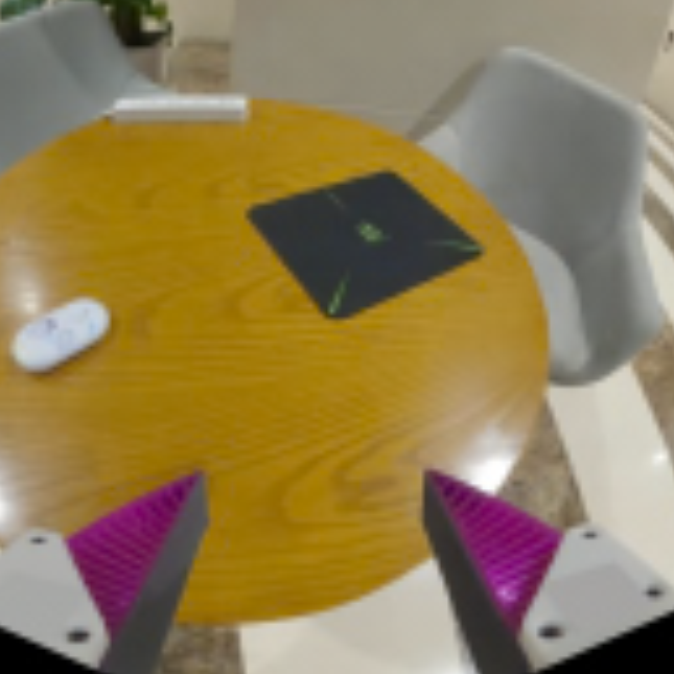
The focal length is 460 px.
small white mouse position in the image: (x=60, y=337)
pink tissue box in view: 0
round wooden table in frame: 1
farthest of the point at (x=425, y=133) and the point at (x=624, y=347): point at (x=425, y=133)
